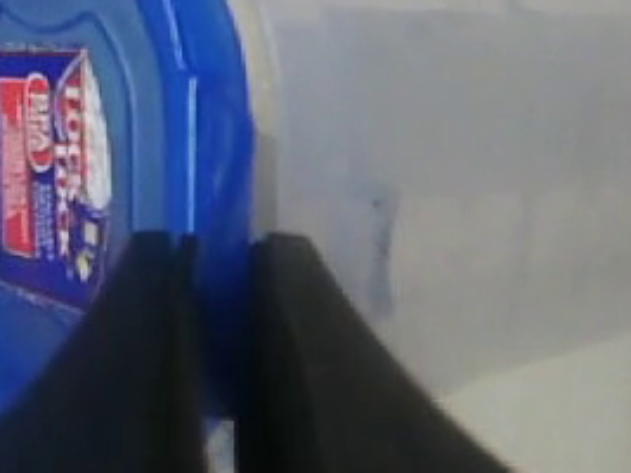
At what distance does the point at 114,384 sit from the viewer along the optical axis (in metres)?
0.089

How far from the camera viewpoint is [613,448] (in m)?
0.325

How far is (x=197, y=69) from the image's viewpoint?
120mm

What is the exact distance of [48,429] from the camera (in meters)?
0.082

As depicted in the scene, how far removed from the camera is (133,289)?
0.107m
